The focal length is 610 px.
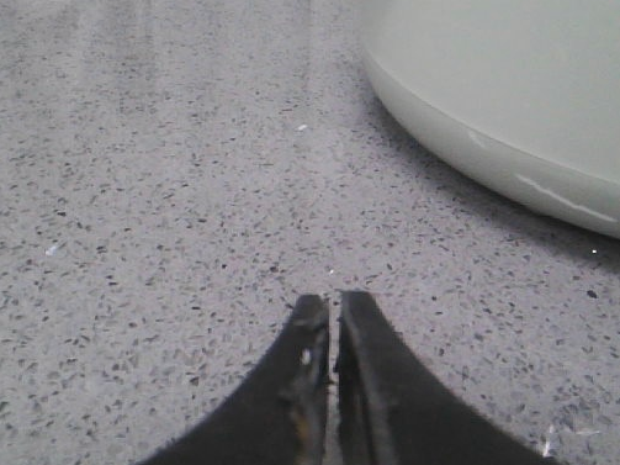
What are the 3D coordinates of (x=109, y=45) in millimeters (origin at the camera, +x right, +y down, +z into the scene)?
(-108, -101, 326)

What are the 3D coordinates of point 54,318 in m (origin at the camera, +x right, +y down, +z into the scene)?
(-0.071, 0.024, 0.176)

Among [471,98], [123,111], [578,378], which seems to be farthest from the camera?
[123,111]

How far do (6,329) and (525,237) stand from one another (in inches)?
6.70

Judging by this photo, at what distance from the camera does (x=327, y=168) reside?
0.248m

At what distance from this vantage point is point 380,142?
268mm

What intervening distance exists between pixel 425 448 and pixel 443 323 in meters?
0.122

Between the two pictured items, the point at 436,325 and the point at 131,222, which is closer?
the point at 436,325

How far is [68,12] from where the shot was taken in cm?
35.9

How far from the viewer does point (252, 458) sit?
0.066m

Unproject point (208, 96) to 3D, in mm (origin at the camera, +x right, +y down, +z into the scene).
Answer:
(-48, -65, 289)

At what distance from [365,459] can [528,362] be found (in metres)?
0.112

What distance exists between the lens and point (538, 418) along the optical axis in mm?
162

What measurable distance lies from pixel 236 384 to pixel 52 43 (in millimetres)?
241

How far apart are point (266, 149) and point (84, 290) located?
0.100 meters

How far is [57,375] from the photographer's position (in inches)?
6.35

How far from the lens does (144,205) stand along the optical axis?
21.8cm

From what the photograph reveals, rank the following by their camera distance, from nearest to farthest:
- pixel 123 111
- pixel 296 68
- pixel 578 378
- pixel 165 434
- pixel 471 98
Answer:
pixel 165 434
pixel 578 378
pixel 471 98
pixel 123 111
pixel 296 68

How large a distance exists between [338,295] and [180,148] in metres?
0.102

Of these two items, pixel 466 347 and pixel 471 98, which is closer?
pixel 466 347

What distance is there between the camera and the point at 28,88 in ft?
0.915

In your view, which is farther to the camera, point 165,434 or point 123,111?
point 123,111

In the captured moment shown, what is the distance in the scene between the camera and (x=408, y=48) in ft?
0.709
